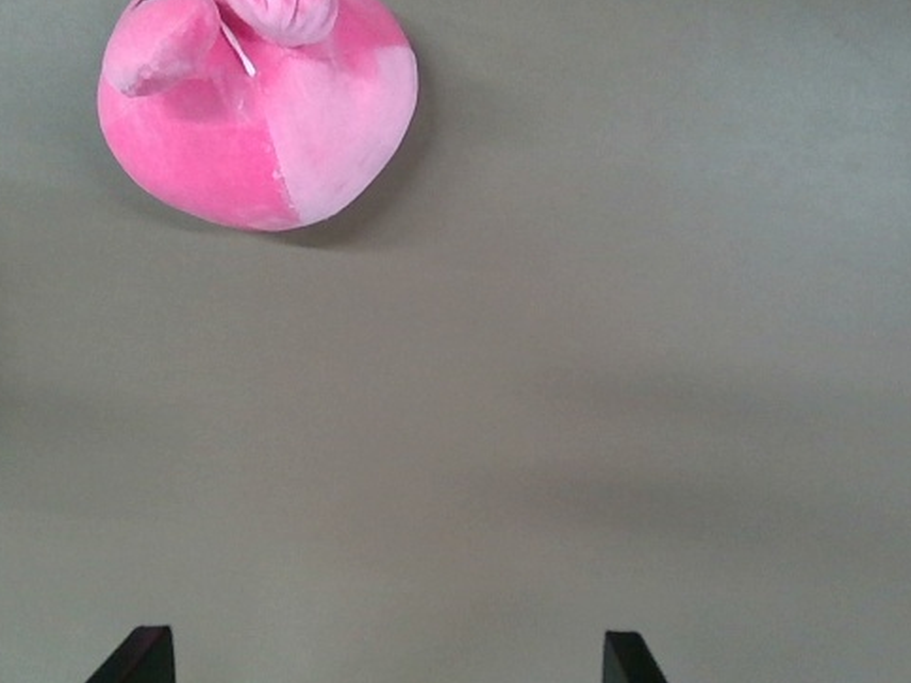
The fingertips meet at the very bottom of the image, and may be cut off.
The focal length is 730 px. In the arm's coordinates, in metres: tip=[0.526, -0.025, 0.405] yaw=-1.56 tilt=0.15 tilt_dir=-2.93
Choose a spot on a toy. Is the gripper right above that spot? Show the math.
Toy: pixel (257, 97)
Spot straight below the gripper: (408, 324)
Offset right in the image ≈ -0.073 m
Offset up in the image ≈ 0.147 m
Image right, in the arm's axes = (cos(yaw), sin(yaw)) = (cos(-1.56), sin(-1.56)) = (0.011, -1.000)
Image up, in the arm's axes = (-sin(yaw), cos(yaw)) = (1.000, 0.011)
Move = offset right · image right + offset up · image up = -0.073 · (0.011, -1.000) + 0.147 · (1.000, 0.011) = (0.146, 0.075) m
Goal = tip + move = (0.526, -0.025) + (0.146, 0.075) = (0.672, 0.050) m
Distance to move = √(0.146² + 0.075²) = 0.164 m
Lined up (within 0.02 m)? 0.164 ≥ 0.02, so no
